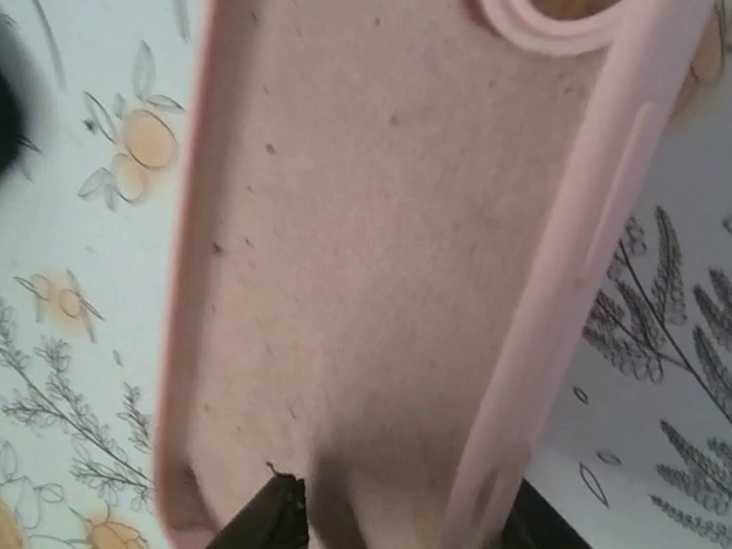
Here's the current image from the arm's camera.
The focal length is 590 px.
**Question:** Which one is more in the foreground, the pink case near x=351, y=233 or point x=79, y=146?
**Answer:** The pink case near x=351, y=233 is nearer.

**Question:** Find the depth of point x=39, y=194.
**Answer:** I'd say 13.5 centimeters.

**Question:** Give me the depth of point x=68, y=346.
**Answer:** 14.4 centimeters from the camera.

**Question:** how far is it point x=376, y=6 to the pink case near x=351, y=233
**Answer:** 3.4 centimeters

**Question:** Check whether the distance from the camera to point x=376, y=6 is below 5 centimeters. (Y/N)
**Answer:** N

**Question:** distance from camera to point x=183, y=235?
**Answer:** Roughly 11.8 centimeters from the viewpoint.

